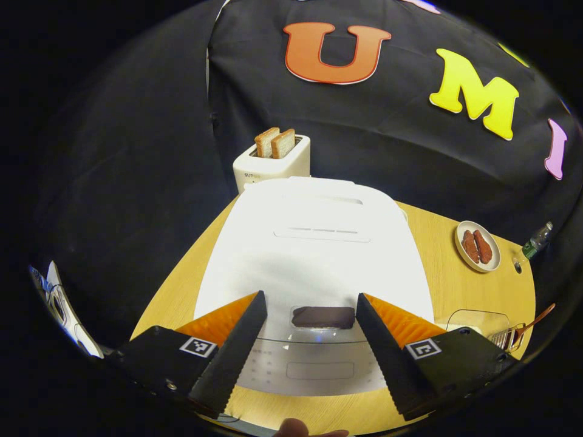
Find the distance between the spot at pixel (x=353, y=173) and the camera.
57.6 centimeters
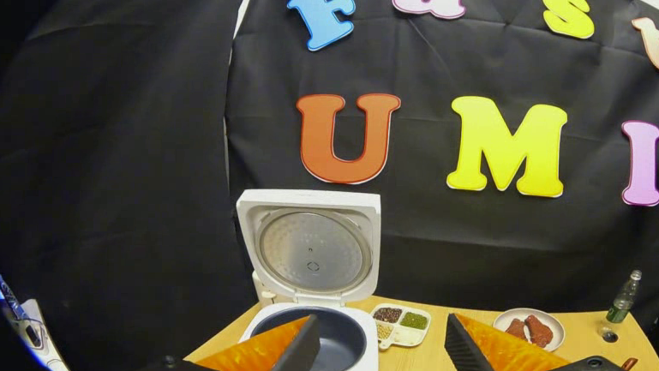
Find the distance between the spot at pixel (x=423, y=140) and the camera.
68.3 centimeters
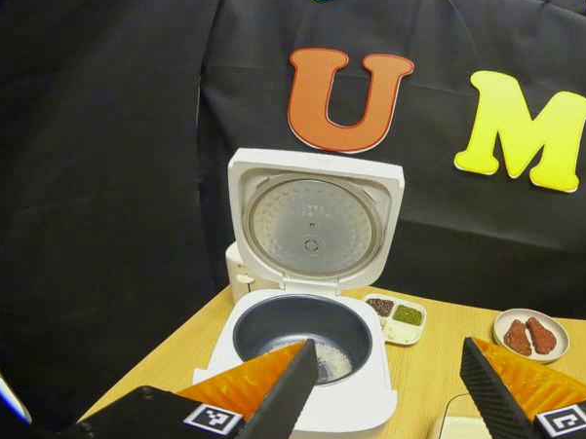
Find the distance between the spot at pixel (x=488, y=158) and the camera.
60.2 centimeters
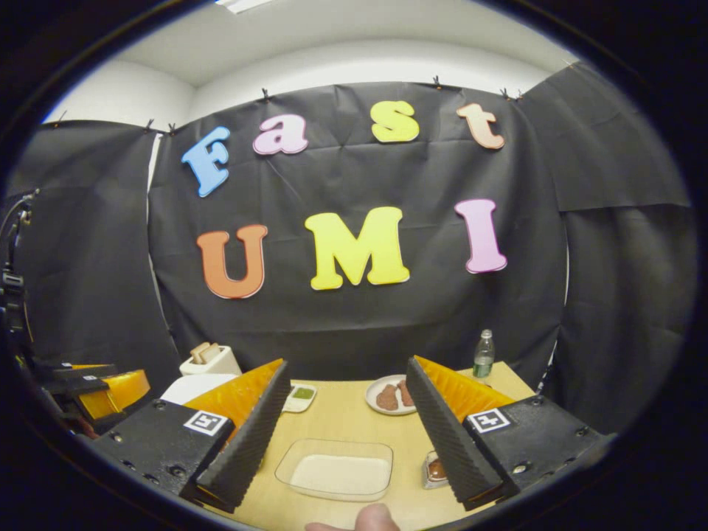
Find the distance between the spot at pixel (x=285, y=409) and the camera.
55.7 centimeters
